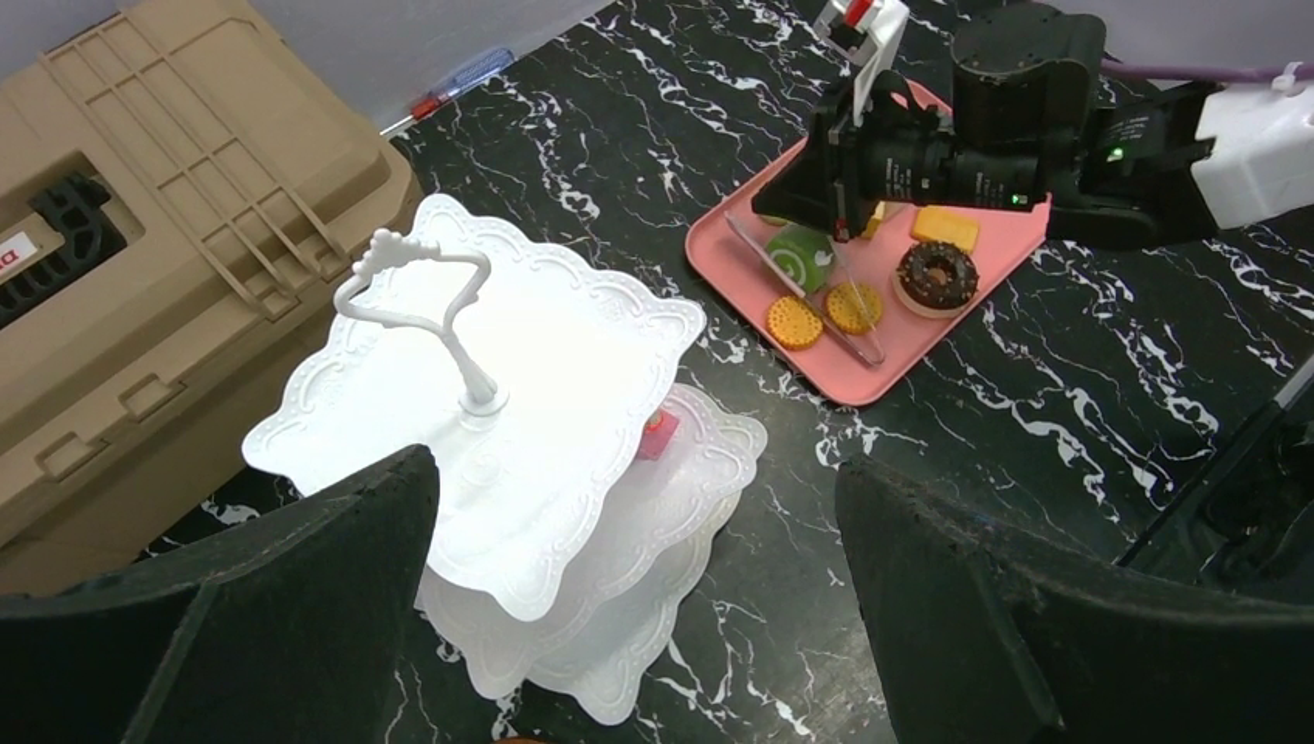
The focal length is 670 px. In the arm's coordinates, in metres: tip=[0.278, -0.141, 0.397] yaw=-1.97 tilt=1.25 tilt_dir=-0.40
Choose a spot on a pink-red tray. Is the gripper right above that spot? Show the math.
Pink-red tray: pixel (851, 383)
Where the gripper would land: (631, 566)
Error right in the image ≈ 0.181 m
Error up in the image ≈ 0.162 m
Image right, in the arm's axes = (cos(yaw), sin(yaw)) = (cos(-1.97), sin(-1.97)) = (-0.389, -0.921)
Image up, in the arm's axes = (-sin(yaw), cos(yaw)) = (0.921, -0.389)
Move = error right · image right + error up · image up = 0.181 · (-0.389, -0.921) + 0.162 · (0.921, -0.389) = (0.079, -0.230) m
Target = tip + move = (0.278, -0.141) + (0.079, -0.230) = (0.357, -0.371) m
Distance to move = √(0.079² + (-0.230)²) = 0.243 m
Lined up (within 0.02 m)? 0.243 ≥ 0.02, so no
